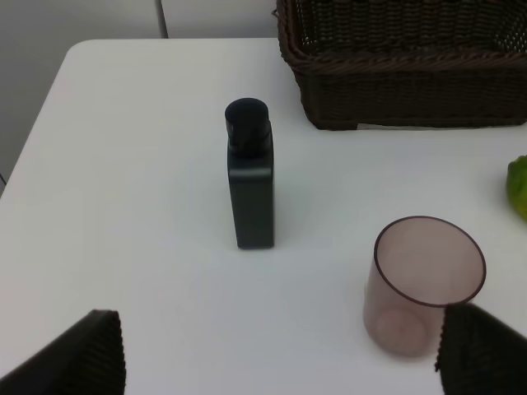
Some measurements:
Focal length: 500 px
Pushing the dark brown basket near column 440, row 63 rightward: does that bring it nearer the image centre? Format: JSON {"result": "no"}
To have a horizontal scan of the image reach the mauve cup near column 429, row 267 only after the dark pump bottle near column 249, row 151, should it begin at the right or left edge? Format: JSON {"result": "left"}
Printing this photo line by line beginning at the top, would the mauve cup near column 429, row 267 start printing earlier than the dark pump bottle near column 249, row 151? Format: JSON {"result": "no"}
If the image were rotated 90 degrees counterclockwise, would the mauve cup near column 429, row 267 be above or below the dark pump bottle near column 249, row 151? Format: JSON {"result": "above"}
